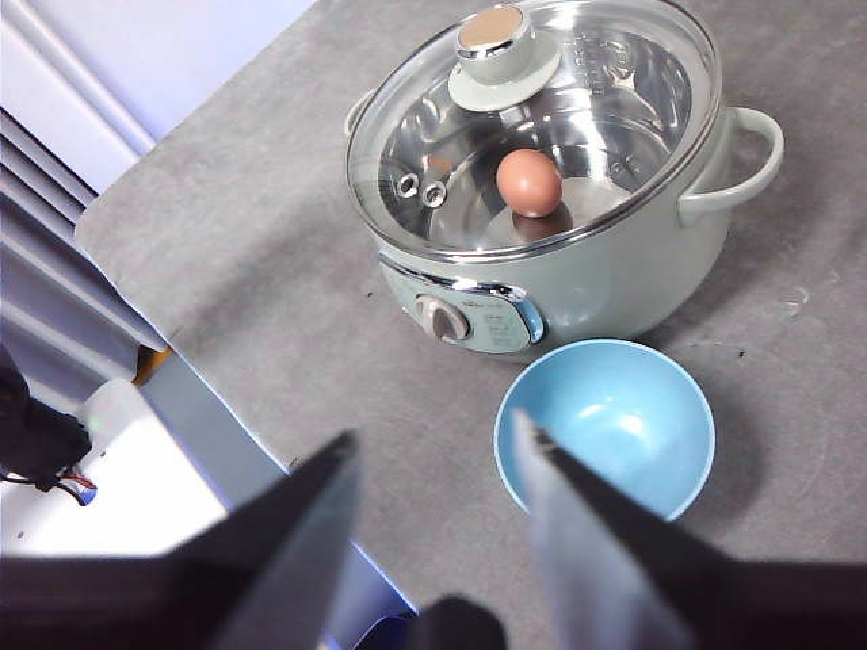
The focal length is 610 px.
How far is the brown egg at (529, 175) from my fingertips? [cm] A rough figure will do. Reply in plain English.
The brown egg at (529, 175) sits 32 centimetres from the gripper's fingertips.
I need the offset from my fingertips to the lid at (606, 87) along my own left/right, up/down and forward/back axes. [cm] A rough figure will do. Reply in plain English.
I can touch the lid with my fingertips by moving 12 centimetres to the right, 7 centimetres up and 35 centimetres forward.
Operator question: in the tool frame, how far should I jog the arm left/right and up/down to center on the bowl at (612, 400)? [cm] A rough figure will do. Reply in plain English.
The in-plane displacement from the gripper axis to the bowl at (612, 400) amounts to 11 centimetres to the right and 11 centimetres down.
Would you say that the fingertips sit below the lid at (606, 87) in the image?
Yes.
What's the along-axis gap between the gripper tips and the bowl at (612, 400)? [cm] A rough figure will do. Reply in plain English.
Projected onto the approach axis, the distance from the fingertips to the bowl at (612, 400) comes to 23 centimetres.
